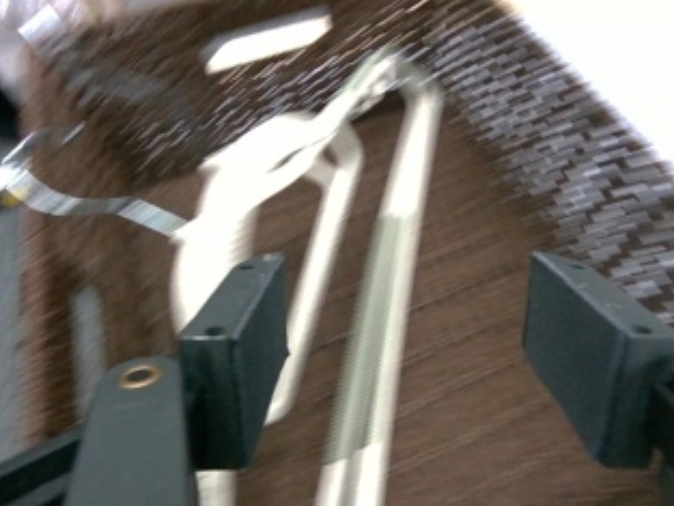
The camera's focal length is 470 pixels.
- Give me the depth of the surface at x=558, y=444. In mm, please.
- 242 mm
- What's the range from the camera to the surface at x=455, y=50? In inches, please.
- 12.6 in
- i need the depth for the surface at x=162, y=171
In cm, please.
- 37.5 cm
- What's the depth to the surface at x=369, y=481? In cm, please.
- 24.7 cm
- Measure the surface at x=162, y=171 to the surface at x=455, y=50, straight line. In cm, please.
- 23.8 cm
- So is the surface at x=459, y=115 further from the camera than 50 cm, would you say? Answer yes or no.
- No
